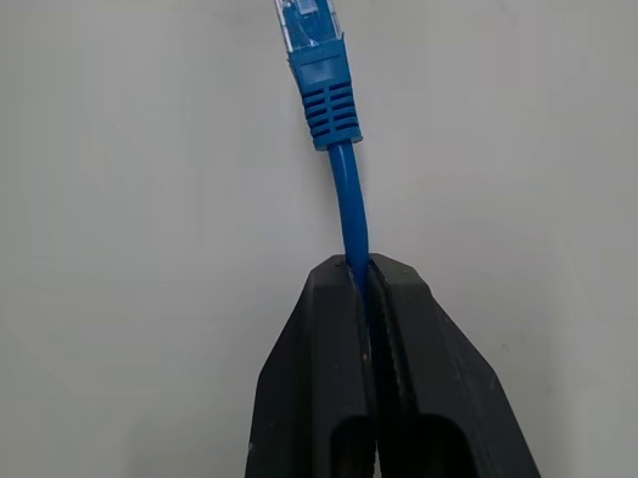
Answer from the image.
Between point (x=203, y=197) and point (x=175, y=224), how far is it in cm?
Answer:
Around 0.9cm, point to point.
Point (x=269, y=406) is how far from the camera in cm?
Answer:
Point (x=269, y=406) sits about 6.5cm away.
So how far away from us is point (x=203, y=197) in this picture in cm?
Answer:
11.8cm, roughly.
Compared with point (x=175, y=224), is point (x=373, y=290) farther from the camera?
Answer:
No.
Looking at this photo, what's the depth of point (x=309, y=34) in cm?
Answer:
I'd say 9.7cm.
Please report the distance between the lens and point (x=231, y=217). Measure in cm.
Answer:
I'd say 11.6cm.
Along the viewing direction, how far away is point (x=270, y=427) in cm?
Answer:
6.3cm from the camera.
